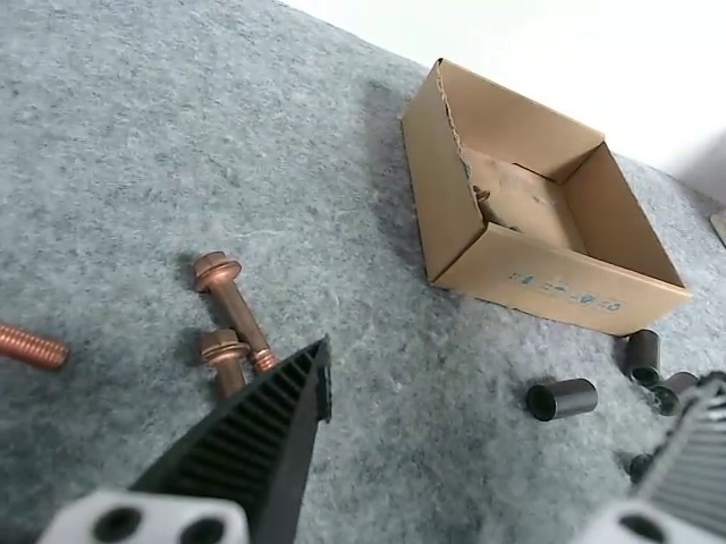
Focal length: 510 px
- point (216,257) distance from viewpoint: 8.3 inches
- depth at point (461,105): 14.2 inches
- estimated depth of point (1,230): 7.3 inches
